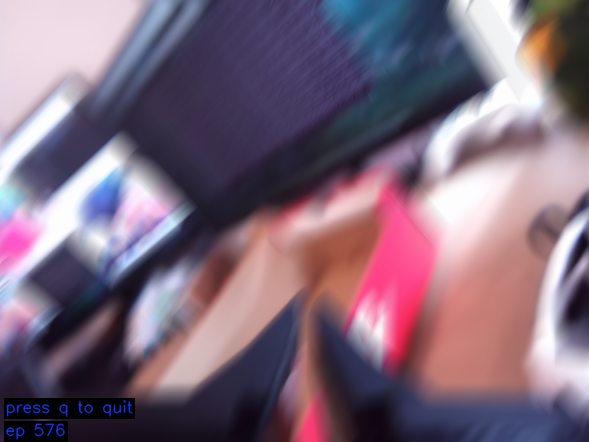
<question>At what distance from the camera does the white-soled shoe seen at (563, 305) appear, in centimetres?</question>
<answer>24.6 centimeters.</answer>
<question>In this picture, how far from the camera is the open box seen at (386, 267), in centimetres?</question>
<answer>39.0 centimeters.</answer>
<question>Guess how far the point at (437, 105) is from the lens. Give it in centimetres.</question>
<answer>44.9 centimeters.</answer>
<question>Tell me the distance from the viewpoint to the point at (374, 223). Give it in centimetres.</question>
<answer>50.1 centimeters.</answer>
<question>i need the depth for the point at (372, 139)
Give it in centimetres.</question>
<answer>51.1 centimeters.</answer>
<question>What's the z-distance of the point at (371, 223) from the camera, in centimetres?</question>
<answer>50.3 centimeters.</answer>
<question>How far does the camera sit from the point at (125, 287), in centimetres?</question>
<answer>93.5 centimeters.</answer>
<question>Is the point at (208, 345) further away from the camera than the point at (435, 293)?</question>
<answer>Yes.</answer>
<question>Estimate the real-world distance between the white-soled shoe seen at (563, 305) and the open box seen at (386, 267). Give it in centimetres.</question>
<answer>16.2 centimeters.</answer>
